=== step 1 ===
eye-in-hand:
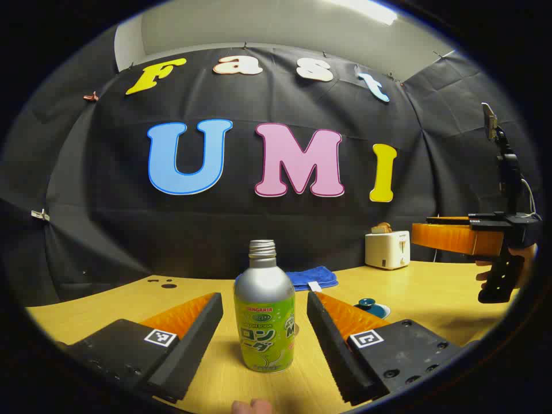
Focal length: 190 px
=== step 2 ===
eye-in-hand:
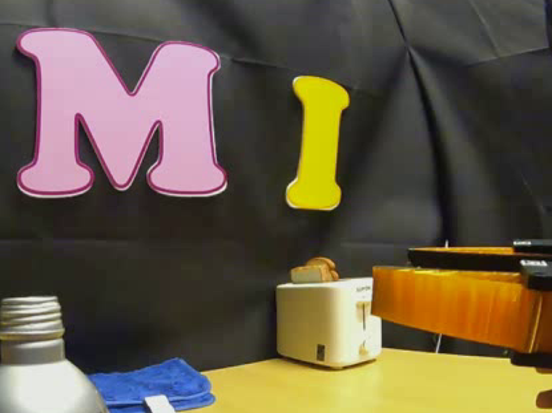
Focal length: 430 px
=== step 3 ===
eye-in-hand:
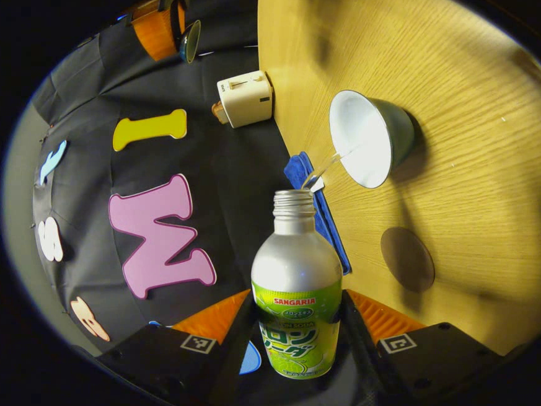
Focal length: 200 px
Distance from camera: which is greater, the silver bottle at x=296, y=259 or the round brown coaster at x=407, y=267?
The round brown coaster
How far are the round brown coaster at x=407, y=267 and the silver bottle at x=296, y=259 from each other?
~0.192 metres
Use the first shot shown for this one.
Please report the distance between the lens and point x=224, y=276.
~0.598 metres
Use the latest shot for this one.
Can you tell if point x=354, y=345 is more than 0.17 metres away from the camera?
No
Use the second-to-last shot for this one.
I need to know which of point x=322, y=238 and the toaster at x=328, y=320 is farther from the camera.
Point x=322, y=238
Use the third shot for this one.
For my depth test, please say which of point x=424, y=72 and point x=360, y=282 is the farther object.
Point x=360, y=282
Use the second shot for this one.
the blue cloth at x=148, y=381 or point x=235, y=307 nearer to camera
The blue cloth at x=148, y=381
